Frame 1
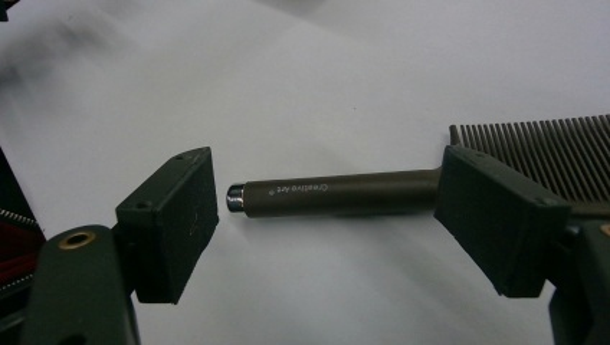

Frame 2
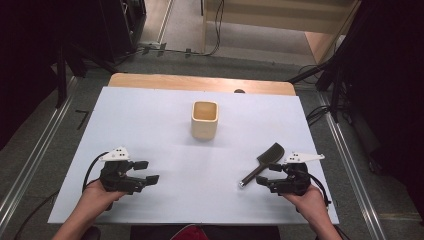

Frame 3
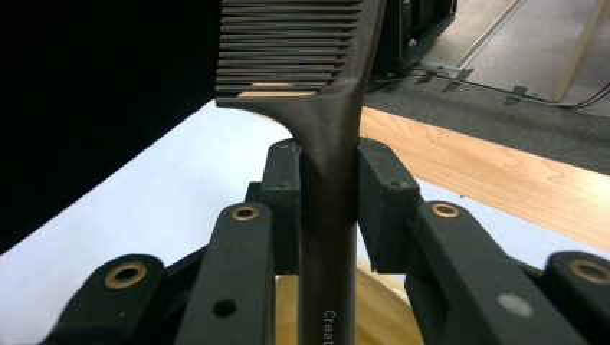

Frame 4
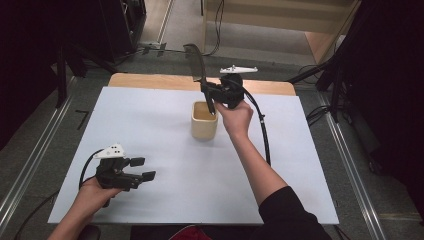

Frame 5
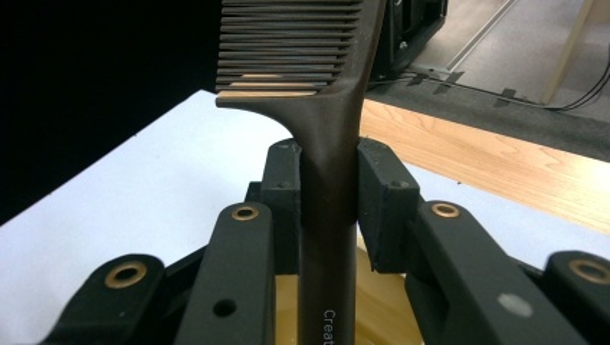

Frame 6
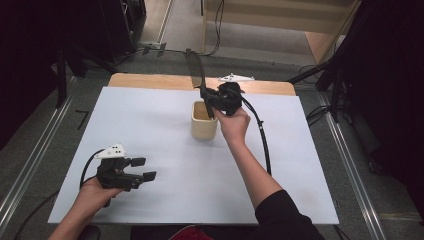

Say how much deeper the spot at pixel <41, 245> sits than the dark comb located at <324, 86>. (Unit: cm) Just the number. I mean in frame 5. 24.4
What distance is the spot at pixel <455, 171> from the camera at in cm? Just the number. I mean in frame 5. 32.3
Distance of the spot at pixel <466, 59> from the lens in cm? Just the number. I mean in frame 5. 166.1
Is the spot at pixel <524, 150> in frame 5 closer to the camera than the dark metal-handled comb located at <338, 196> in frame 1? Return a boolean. False
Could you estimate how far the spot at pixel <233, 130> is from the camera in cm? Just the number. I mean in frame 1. 20.5
